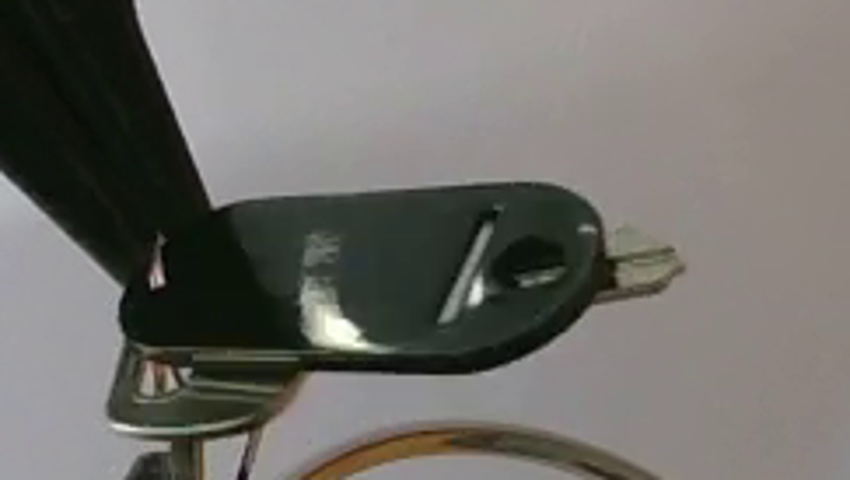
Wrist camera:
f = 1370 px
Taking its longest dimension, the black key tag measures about 5.0 cm.
